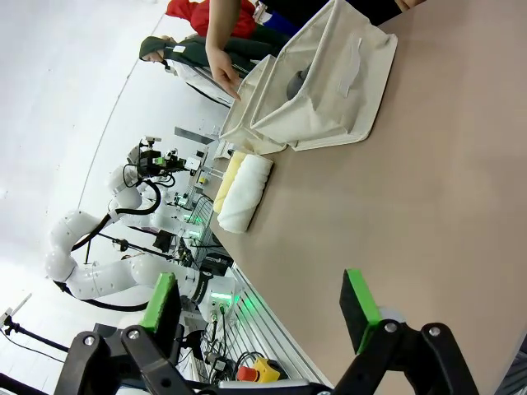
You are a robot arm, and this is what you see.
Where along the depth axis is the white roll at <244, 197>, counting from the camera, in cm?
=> Close to 74.7 cm.
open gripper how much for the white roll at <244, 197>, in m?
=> About 0.080 m across.
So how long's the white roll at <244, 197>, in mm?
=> It's about 207 mm long.
